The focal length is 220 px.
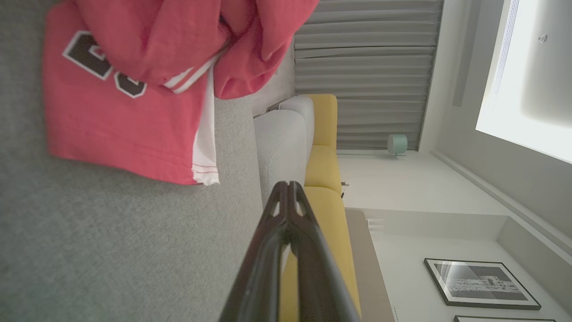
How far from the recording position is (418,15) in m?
2.85

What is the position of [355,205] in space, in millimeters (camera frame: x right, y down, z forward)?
(649, 328, 2026)

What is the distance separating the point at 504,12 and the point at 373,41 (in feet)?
4.65

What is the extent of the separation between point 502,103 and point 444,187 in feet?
3.75

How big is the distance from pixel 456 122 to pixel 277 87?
2550 millimetres

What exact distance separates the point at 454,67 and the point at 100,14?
3.98 meters

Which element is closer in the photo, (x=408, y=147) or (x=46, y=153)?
(x=46, y=153)

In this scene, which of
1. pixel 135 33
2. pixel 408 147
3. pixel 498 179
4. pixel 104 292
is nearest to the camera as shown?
pixel 135 33

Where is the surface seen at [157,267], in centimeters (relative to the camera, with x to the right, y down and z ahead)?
(-9.0, 6.9, 15.2)

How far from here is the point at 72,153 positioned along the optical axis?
87mm

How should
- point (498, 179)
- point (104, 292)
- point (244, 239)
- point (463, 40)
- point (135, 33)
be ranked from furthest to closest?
point (463, 40) → point (498, 179) → point (244, 239) → point (104, 292) → point (135, 33)

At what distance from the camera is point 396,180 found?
8.188ft

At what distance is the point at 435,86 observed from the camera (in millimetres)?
3073

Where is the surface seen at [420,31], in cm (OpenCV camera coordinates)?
(184.9, -191.1, 291.3)

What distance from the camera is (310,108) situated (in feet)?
7.48

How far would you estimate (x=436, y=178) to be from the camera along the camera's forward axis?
2.54m

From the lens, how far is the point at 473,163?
2.57 m

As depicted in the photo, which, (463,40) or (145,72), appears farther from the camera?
(463,40)

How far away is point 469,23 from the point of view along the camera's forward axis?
266.6 cm

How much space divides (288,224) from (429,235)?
2.38 m

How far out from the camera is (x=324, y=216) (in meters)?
1.38

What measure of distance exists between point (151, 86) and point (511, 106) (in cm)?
338.0

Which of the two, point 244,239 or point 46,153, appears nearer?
point 46,153
